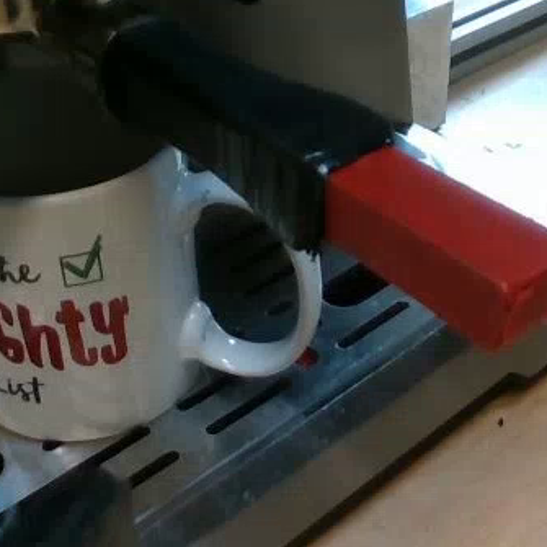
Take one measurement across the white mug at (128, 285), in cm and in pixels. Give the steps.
Physical size ~ 11.3 cm
Opposite edges: (49, 71), (172, 403)
Apparent size = sqrt((172 - 49)**2 + (403 - 71)**2) = 354 px
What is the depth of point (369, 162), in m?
0.19
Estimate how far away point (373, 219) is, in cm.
18.5
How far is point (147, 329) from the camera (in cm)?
30.6
